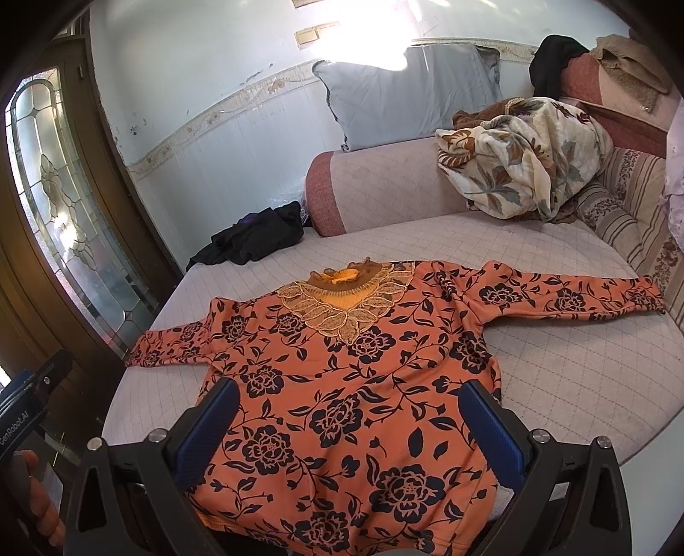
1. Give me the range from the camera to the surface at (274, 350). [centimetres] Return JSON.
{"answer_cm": 43.0}
